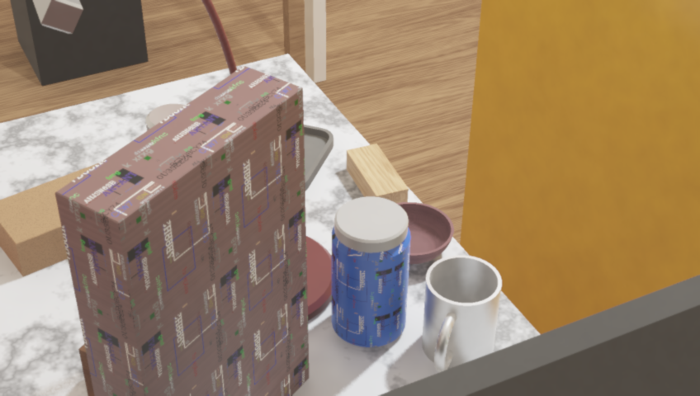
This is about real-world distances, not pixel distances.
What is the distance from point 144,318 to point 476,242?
1.134m

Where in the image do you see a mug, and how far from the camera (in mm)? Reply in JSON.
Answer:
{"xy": [460, 321], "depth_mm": 989}

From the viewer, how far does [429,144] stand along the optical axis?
9.261ft

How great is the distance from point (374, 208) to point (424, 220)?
0.187m

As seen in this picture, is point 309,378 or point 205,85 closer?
point 309,378

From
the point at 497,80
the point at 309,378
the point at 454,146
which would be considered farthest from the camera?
the point at 454,146

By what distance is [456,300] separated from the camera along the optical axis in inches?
41.84

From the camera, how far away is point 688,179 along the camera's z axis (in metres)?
1.295

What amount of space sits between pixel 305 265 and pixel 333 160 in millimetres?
378

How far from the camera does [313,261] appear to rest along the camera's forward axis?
1121 mm

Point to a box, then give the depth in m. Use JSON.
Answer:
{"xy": [197, 249], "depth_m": 0.783}

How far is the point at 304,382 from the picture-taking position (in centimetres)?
101.2

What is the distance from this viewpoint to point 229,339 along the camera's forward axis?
86.7 centimetres

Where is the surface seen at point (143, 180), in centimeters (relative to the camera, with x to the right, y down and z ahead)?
(-13.8, -1.2, 73.0)

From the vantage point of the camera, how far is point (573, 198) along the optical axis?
1531mm

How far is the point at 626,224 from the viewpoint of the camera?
143.3 centimetres

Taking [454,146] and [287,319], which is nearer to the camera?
[287,319]

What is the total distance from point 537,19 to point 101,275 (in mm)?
911

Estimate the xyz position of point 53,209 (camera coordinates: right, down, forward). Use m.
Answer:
(-0.309, 0.012, 1.143)
